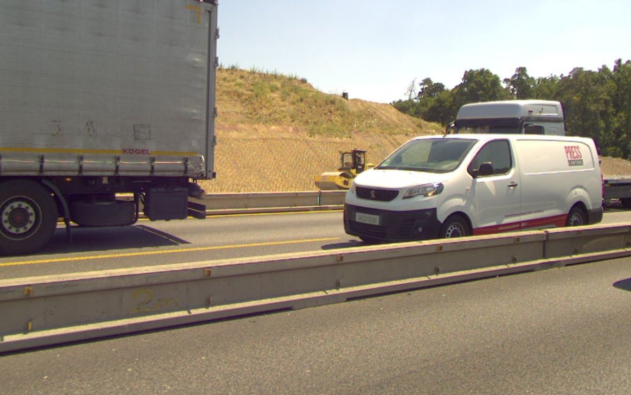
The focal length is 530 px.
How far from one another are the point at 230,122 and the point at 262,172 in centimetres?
3154

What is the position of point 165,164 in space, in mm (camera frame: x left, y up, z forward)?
(2357, 495, 8156)

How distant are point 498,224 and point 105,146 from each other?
244 inches

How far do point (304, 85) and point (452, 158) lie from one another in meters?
55.1

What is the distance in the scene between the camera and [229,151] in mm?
8867

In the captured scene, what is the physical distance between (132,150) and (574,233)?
22.0 ft

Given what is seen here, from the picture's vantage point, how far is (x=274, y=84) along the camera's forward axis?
2428 inches

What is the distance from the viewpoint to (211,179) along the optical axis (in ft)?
29.7

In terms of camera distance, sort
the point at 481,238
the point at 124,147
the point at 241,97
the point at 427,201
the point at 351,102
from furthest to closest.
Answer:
the point at 351,102 → the point at 241,97 → the point at 427,201 → the point at 124,147 → the point at 481,238

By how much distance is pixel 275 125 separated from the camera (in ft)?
158

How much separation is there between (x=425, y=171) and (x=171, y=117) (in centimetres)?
411

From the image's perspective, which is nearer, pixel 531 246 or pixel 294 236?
pixel 531 246

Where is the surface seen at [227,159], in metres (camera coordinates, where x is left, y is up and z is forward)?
(1.46, 0.60, 8.77)

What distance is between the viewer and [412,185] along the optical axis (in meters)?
8.50

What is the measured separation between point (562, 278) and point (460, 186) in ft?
6.33

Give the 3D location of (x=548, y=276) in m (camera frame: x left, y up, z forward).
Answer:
(-2.88, -0.93, 7.18)

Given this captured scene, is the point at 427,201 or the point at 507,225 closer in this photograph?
the point at 427,201

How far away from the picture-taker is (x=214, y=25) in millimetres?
8535

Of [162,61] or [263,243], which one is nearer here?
[162,61]

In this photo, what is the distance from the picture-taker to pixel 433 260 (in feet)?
21.7

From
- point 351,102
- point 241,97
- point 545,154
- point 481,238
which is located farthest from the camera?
point 351,102

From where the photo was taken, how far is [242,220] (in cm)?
1120

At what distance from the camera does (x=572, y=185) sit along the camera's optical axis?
1009 cm
